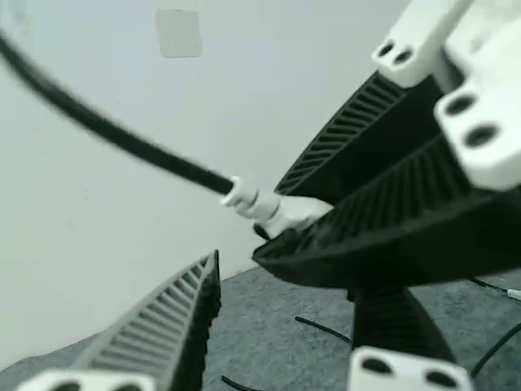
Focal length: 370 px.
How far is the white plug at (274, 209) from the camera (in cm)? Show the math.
Actual size ≈ 1.4 cm
Endpoints: (268, 235), (279, 195)
Apparent size = √((279 - 268)² + (235 - 195)²) = 41 px
Depth = focal length × actual size / apparent size = 370 × 1.4 / 41 = 12.6 cm
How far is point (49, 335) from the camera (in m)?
0.478
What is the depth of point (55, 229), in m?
0.457
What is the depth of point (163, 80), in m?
0.484
